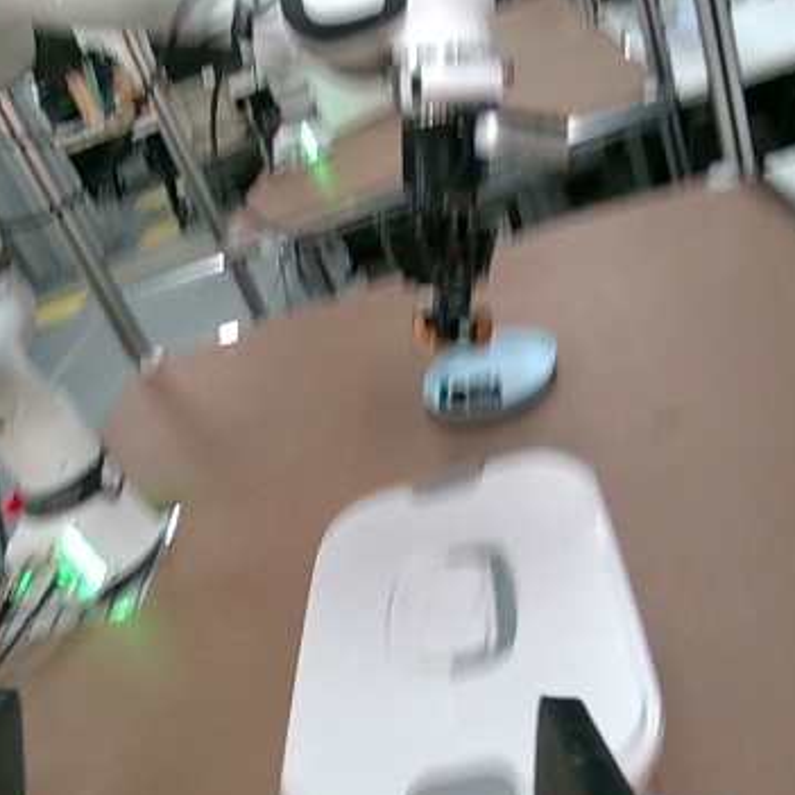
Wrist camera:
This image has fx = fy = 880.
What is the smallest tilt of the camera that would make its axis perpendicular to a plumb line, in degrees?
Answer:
28
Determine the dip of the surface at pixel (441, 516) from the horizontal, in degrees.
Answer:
0
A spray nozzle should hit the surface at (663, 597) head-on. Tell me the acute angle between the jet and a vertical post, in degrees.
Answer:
0
